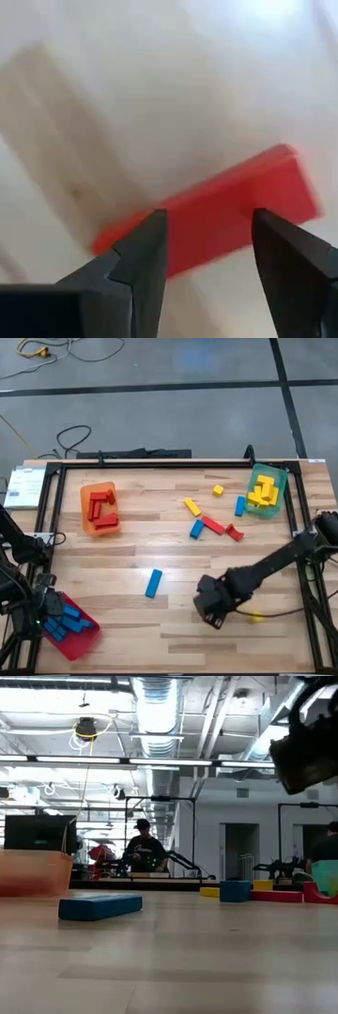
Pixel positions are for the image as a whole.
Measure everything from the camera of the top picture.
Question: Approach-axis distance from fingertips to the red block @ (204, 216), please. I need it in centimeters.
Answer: 0.7 centimeters or so.

